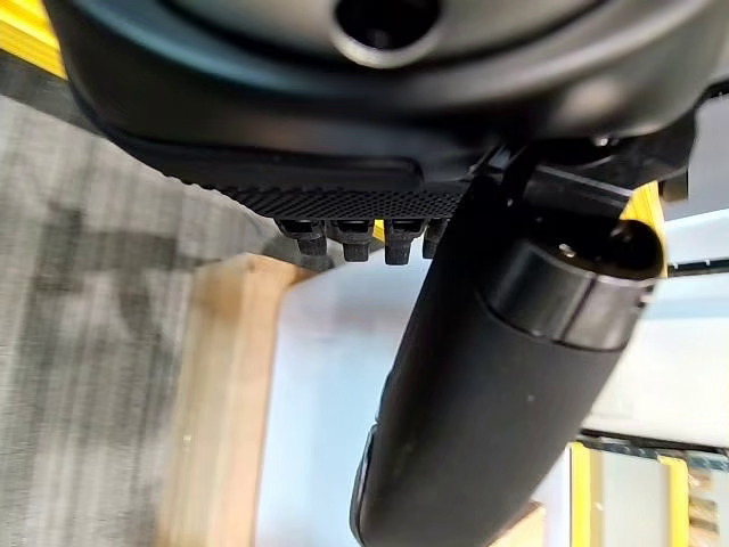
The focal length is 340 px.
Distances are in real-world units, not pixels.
how far is it the spot at pixel 261,303 to the spot at pixel 154,487

326 mm.

Tell me how far into the scene the spot at pixel 166,294 sits, measured from the camera.

537 mm.

For this image, is the spot at pixel 29,293 less than 800 mm away from the camera?

Yes.

What's the depth of the spot at pixel 154,487 in this frame?

512 mm.

how about the spot at pixel 519,430, is it farther than 30 mm from the camera

Yes.

Estimate the camera's range to the spot at pixel 21,244.

422 mm.

The spot at pixel 269,286 from the spot at pixel 21,244, distance?

299 mm.

